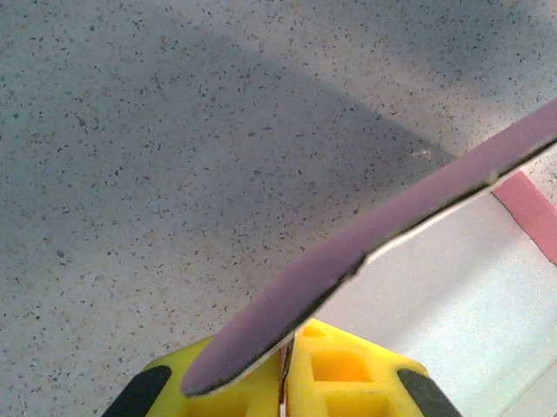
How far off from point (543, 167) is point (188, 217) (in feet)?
0.895

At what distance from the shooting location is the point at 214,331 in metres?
0.224

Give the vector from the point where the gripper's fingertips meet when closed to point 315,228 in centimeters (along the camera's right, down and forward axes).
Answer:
(2.4, -2.0, 14.3)

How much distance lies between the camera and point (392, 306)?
0.237 m

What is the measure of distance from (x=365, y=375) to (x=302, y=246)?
6.71 inches

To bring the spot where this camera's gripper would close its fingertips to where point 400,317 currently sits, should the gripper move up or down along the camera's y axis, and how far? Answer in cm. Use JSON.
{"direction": "down", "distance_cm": 4.3}

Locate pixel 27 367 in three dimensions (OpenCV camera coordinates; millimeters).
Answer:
(-156, 99, 208)

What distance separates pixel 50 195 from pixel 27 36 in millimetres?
103

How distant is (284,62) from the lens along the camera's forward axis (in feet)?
0.778

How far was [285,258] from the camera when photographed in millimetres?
232

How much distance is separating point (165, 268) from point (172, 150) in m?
0.078

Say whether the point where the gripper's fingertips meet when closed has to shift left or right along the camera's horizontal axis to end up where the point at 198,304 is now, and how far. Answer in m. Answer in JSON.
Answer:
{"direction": "left", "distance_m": 0.054}

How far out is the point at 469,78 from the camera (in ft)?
0.842

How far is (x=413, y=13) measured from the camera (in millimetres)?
252

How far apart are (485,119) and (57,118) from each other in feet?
0.995

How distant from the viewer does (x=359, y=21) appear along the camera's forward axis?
246 mm

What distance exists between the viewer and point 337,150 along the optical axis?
0.240 meters

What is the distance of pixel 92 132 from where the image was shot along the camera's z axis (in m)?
0.218

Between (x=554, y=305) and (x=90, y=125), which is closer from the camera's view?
(x=90, y=125)

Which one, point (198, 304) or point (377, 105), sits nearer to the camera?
point (198, 304)

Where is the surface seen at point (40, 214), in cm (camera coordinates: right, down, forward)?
(-15.1, 0.4, 21.2)

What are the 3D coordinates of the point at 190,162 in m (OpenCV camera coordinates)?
(-0.059, -0.030, 0.226)

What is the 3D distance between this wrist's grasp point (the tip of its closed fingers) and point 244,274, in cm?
13.8

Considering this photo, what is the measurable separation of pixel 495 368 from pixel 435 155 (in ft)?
0.538

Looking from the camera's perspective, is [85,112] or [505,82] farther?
[505,82]
